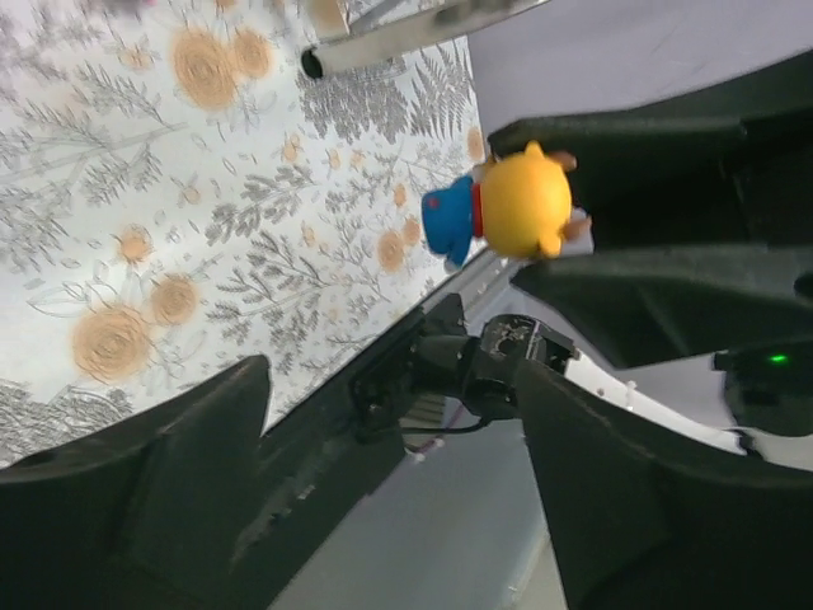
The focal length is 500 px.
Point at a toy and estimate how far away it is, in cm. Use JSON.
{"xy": [517, 206], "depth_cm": 13.2}
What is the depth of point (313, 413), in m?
0.395
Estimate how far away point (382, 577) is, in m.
0.481
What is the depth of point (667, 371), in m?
0.658
